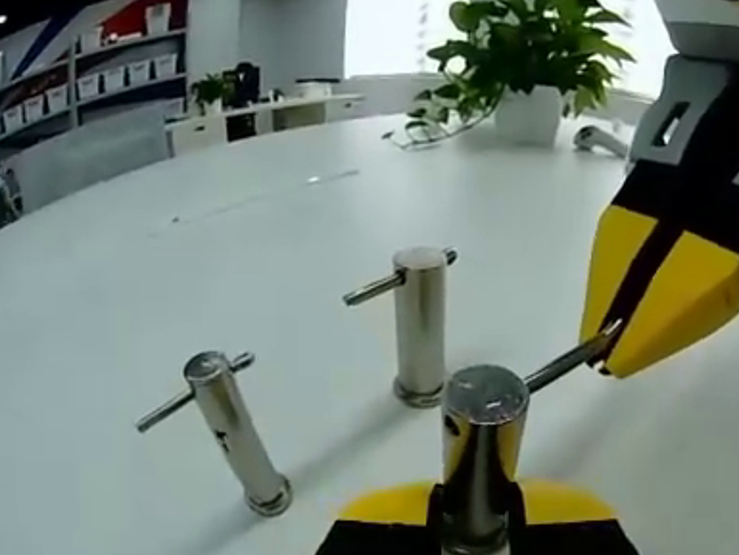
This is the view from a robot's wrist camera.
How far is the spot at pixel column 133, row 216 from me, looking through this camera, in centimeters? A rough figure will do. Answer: 48
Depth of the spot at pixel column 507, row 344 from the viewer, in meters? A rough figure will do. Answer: 0.20
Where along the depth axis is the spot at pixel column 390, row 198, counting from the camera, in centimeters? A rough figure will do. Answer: 43
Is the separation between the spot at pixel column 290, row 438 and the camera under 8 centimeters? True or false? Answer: false
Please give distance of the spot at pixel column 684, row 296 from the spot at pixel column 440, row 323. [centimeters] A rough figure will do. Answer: 9
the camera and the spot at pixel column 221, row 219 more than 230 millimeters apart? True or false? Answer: true
